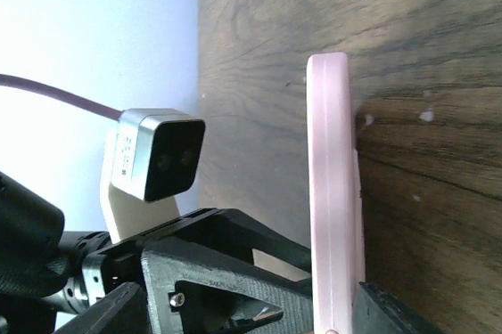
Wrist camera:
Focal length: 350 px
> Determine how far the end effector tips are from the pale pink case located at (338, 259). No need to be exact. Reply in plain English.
I estimate 3cm.
